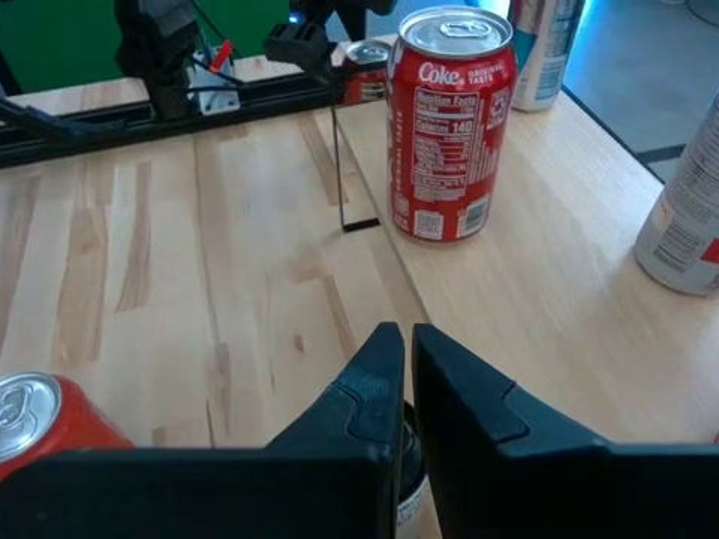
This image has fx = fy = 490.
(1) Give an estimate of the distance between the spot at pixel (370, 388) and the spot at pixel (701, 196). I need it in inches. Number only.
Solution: 9.1
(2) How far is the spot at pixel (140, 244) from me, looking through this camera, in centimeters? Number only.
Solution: 52.7
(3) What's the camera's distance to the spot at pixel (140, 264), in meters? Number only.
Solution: 0.509
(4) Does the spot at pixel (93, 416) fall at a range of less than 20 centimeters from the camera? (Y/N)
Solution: N.
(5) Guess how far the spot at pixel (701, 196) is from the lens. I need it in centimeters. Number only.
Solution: 22.8
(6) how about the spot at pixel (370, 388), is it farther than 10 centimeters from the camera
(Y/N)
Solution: N.
